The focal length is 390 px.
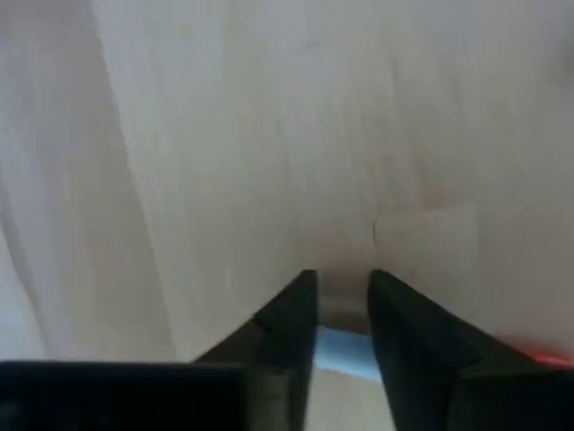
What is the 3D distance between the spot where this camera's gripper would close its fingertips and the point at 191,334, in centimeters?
4.7

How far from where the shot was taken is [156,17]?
0.10 metres

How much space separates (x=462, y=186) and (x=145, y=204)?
0.276ft

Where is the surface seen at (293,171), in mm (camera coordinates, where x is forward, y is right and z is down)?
(100, 2, -11)

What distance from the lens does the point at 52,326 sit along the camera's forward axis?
0.411ft

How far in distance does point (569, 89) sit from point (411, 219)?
45mm

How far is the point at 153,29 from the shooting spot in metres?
0.10

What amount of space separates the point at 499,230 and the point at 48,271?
0.13 meters

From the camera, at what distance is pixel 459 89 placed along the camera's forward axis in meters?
0.09

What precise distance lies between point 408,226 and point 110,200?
82mm

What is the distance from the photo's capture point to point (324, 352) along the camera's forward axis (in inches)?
4.03

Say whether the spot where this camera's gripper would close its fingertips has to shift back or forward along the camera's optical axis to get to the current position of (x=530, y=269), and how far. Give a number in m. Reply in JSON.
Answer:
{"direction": "back", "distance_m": 0.018}

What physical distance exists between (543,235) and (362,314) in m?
0.05

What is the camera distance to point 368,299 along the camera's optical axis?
10.0 centimetres

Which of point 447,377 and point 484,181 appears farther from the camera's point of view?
point 484,181

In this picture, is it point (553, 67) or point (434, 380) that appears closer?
point (434, 380)

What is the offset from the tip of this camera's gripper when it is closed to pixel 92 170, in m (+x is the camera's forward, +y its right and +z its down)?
(0.004, -0.071, -0.033)

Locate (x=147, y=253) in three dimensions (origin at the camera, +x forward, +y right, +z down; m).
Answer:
(0.113, -0.040, 0.011)

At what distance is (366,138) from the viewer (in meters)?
0.09

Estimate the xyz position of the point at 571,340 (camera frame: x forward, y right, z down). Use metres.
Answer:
(0.091, 0.070, 0.031)

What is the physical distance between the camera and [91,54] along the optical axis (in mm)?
106

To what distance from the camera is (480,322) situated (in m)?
0.10

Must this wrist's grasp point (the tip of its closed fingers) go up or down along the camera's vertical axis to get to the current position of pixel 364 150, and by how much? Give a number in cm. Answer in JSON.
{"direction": "up", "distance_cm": 3.6}

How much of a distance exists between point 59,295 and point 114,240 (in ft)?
0.09

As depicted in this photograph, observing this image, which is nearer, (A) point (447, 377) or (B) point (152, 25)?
(A) point (447, 377)
